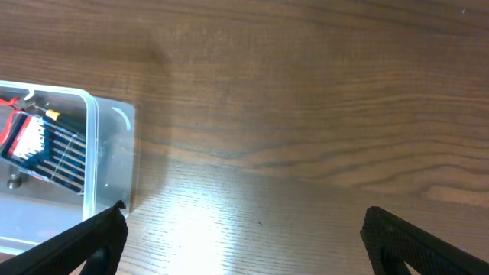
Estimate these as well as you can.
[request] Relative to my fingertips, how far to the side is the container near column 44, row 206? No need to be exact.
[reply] Left 30 cm
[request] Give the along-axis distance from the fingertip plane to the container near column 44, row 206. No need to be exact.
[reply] About 22 cm
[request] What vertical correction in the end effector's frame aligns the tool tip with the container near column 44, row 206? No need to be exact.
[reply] Down 18 cm
